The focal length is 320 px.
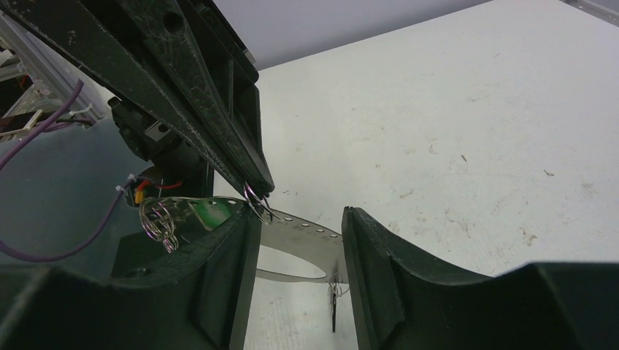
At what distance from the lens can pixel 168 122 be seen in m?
0.14

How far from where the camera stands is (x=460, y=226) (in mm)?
349

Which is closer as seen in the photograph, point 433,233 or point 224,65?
point 224,65

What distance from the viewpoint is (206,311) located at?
0.07 m

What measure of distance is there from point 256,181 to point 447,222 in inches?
11.26

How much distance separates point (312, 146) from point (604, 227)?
1.159 feet

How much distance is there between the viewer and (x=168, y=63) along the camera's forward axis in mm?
132

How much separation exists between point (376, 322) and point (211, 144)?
97 millimetres

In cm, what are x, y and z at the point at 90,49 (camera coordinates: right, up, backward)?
(-8.8, 5.1, -12.7)

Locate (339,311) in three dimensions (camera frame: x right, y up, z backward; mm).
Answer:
(32, -137, -316)

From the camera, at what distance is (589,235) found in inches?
12.29

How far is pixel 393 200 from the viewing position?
392 millimetres

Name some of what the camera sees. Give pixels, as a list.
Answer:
- small wire ring (254, 197)
- keyring (309, 232)

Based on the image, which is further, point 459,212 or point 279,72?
point 279,72

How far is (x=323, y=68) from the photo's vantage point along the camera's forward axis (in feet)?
2.10

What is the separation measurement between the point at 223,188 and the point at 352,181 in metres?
0.19

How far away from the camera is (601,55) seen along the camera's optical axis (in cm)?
48.6

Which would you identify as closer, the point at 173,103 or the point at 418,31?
the point at 173,103
